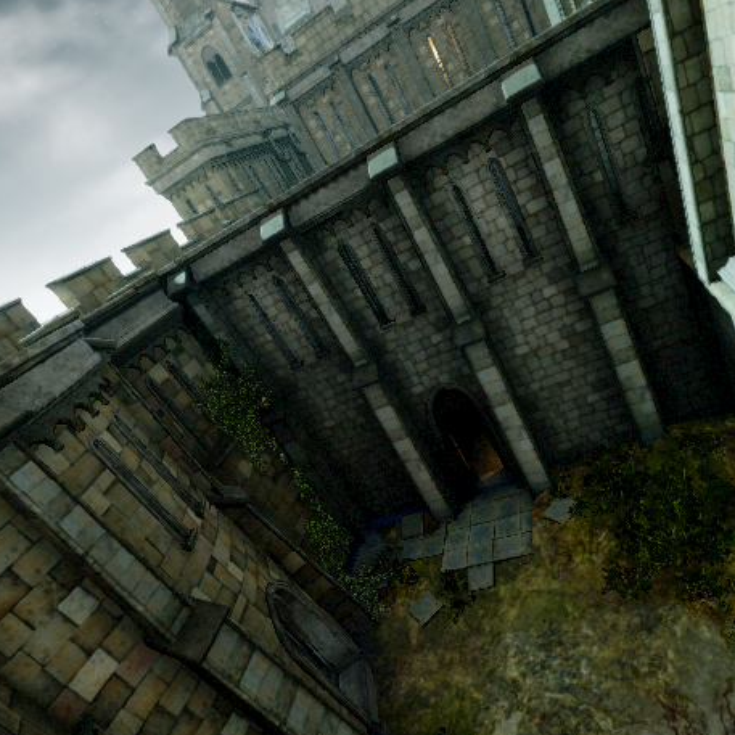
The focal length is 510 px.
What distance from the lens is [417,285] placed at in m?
13.6

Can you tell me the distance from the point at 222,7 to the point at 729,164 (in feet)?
164

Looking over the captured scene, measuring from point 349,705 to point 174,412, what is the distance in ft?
27.2

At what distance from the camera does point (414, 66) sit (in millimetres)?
24787

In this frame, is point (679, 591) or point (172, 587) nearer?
point (172, 587)

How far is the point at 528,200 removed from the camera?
11996mm

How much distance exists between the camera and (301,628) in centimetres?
1216

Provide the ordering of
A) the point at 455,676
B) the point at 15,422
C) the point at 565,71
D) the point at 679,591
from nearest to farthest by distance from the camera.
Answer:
1. the point at 15,422
2. the point at 679,591
3. the point at 565,71
4. the point at 455,676

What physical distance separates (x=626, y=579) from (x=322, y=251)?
35.2 ft

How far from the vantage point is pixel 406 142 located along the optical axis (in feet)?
39.0

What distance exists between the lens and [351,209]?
42.8 ft

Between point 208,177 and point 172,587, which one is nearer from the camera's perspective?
point 172,587

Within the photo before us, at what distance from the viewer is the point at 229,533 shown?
11263mm

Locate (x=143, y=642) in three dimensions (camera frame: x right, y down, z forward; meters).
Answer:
(-3.47, 4.31, 8.07)

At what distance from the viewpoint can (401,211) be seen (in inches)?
487

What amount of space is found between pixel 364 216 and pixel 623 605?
10.8m

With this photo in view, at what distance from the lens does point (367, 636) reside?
13688mm

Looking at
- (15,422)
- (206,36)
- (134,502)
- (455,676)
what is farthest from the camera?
(206,36)

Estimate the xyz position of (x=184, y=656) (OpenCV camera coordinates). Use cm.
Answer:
(-283, 451, 796)

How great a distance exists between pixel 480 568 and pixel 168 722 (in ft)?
27.1

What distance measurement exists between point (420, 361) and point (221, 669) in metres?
9.01

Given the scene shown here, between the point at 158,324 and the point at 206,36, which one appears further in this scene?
the point at 206,36

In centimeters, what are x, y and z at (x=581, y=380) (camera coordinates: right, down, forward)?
(581, 36, 1353)
